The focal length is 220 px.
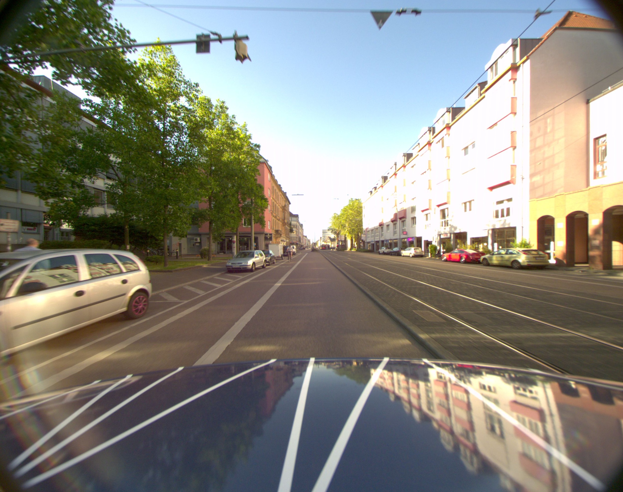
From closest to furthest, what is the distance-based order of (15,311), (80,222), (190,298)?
(15,311) → (190,298) → (80,222)

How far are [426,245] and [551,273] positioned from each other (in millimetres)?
26094

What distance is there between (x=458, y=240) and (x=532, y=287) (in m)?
25.6

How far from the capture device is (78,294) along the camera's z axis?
3768mm

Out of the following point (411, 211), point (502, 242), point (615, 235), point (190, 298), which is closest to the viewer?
point (190, 298)

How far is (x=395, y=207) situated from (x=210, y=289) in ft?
134

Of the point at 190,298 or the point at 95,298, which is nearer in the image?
the point at 95,298

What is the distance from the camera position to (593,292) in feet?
20.6

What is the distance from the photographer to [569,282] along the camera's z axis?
868 centimetres

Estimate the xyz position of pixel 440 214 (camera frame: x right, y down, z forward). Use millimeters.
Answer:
(16602, -4351, 28343)

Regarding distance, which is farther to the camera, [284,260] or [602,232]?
[284,260]

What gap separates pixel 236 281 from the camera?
11.0 meters

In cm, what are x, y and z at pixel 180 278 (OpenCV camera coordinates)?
(-713, 161, 1177)

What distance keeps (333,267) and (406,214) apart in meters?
29.2

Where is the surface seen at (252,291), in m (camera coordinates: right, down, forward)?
(-2.29, 1.64, 8.32)

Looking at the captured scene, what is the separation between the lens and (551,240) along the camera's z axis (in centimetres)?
1784

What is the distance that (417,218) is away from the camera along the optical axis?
34.5 meters

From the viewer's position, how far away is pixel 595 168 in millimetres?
16219

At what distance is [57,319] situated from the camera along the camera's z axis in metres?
3.42

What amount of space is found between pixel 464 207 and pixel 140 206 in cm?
2935

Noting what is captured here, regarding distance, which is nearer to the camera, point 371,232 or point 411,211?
point 411,211

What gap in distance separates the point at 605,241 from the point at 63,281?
76.5 ft

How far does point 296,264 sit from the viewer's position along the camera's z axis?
20.2 meters
